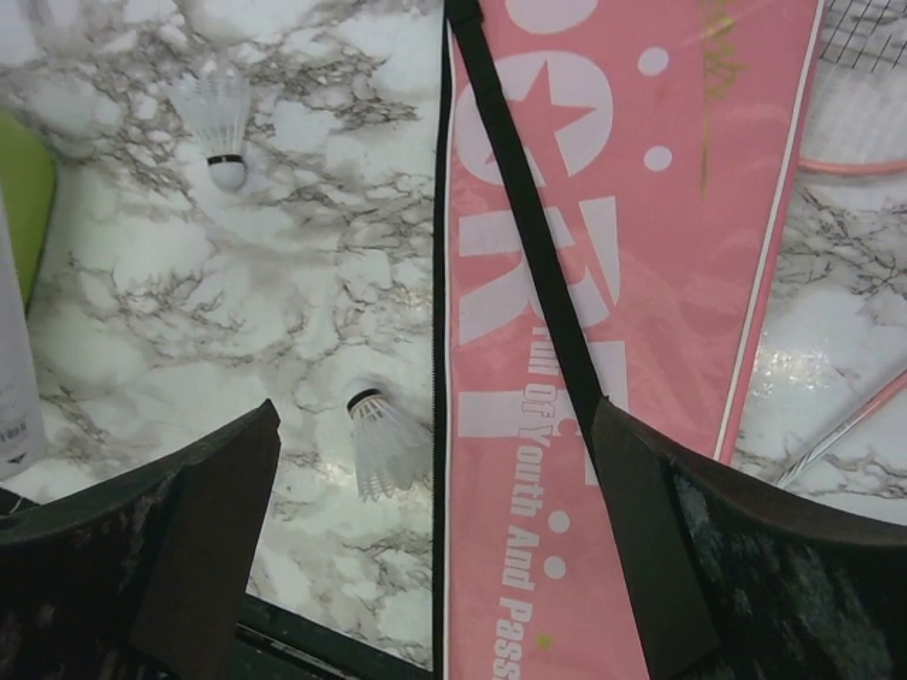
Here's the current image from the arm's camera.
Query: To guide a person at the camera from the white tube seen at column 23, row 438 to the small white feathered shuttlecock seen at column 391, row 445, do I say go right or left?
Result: right
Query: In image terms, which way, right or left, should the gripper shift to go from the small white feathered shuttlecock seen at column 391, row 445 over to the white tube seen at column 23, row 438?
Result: left
